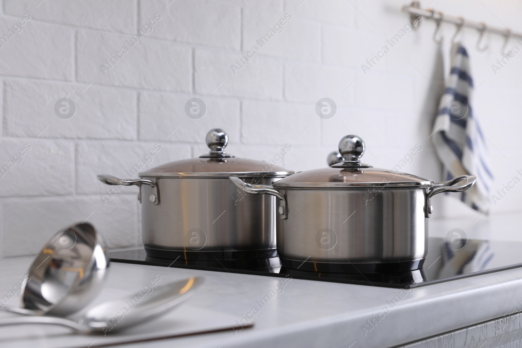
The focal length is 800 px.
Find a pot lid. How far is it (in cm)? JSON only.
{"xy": [351, 173], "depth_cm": 102.3}
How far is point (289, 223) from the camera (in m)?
1.037
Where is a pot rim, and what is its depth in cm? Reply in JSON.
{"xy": [355, 185], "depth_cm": 98.8}
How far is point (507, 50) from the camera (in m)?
2.220
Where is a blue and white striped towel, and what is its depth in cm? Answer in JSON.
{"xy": [462, 133], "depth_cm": 193.4}
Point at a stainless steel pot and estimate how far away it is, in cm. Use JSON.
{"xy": [353, 214], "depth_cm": 99.1}
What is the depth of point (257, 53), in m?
1.575
